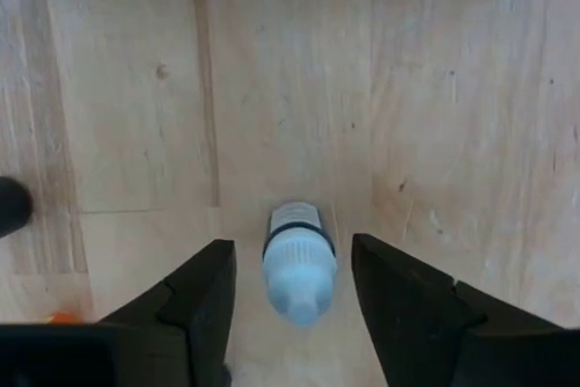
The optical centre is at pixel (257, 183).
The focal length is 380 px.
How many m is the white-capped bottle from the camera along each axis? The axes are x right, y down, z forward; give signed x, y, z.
(0.009, 0.017, 0.086)
